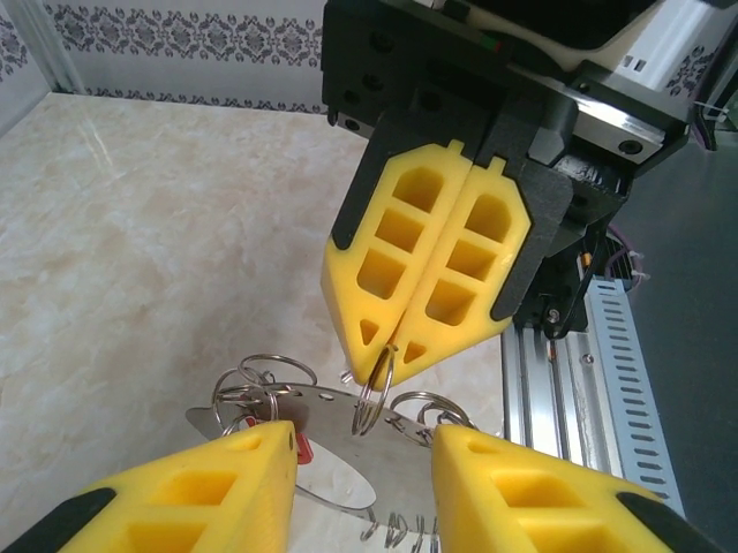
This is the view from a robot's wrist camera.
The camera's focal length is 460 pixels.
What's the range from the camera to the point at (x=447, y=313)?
Depth: 4.9 inches.
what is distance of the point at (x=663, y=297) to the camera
I'd say 18.4 inches.
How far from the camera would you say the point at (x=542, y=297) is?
That's 18.1 inches.
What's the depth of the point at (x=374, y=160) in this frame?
Roughly 4.5 inches.
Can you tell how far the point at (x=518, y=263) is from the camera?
Depth: 4.5 inches.
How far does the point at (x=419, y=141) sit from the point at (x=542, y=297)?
The distance is about 15.3 inches.
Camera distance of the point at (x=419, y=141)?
It's roughly 4.5 inches from the lens.
